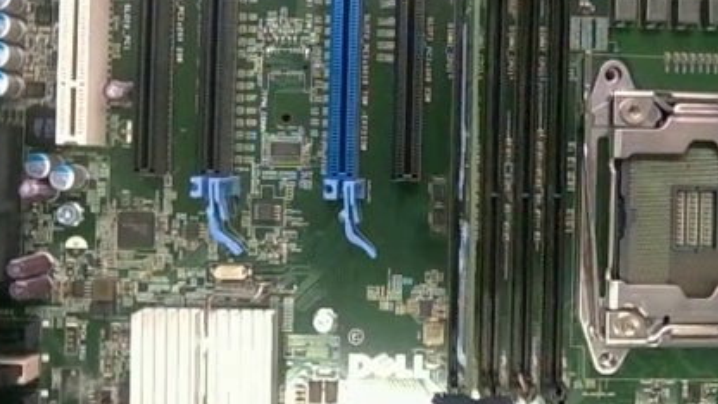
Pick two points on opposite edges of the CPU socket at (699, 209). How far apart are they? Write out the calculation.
Physical size ≈ 8.3 cm
Endpoints: (699, 94), (699, 346)
Apparent size = 346 - 94 = 252 px
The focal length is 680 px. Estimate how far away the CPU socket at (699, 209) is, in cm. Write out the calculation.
Distance from the camera = focal length × physical size / apparent size = 680 × 8.3 / 252 = 22.4 cm
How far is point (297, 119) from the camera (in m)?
0.22
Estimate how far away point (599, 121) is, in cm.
22.5
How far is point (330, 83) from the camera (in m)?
0.22
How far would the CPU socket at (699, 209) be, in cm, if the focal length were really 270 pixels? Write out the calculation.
Distance from the camera = focal length × physical size / apparent size = 270 × 8.3 / 252 = 8.9 cm
